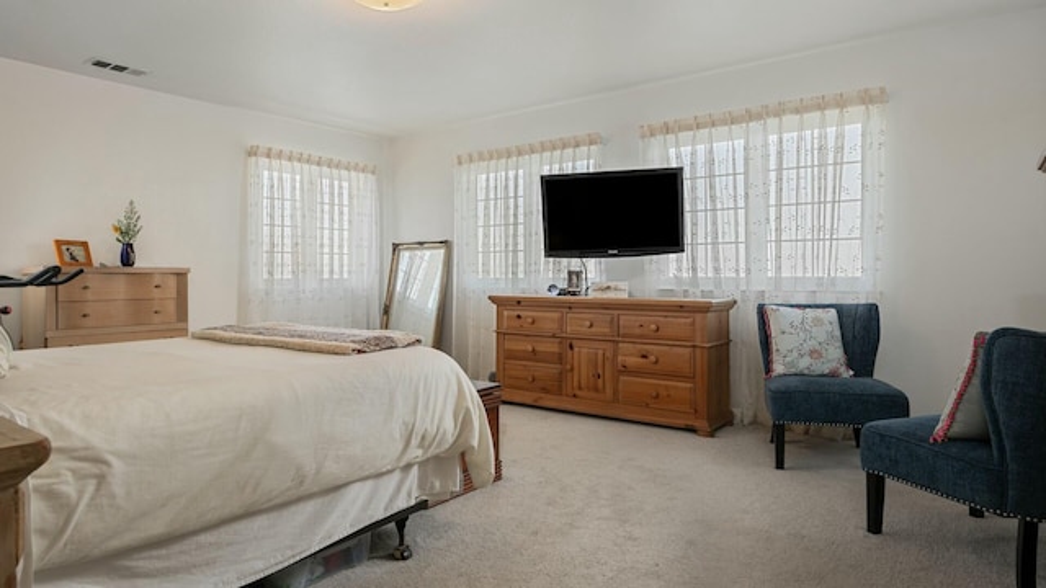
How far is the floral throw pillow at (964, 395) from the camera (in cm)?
215.0
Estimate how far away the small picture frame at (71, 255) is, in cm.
424.2
